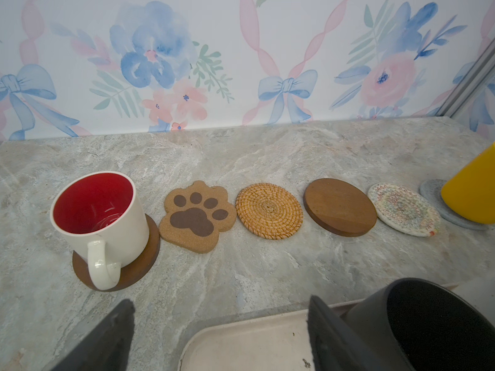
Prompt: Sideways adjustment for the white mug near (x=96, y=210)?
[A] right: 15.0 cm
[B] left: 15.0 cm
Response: B

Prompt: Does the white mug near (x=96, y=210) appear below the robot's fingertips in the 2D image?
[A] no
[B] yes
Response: A

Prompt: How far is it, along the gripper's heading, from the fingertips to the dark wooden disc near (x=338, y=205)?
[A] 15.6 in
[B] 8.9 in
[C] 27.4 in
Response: B

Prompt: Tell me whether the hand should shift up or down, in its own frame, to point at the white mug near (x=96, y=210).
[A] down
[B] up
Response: A

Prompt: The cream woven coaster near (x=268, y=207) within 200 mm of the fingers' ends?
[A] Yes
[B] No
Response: B

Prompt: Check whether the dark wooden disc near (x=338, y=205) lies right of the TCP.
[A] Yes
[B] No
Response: A

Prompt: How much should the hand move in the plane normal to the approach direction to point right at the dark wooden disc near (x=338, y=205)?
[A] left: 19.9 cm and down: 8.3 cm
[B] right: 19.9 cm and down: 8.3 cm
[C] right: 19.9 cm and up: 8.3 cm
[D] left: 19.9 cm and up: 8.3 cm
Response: B

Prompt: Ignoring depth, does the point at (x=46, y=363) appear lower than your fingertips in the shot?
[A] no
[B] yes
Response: B

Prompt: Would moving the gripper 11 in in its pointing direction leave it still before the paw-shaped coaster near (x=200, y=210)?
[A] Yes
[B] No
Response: B

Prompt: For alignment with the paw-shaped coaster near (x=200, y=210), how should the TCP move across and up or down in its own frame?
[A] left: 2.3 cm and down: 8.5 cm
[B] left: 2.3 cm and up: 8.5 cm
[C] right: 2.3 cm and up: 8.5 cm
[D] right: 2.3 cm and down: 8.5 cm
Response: A

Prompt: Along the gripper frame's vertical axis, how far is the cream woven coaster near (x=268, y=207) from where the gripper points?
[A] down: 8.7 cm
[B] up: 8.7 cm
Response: A

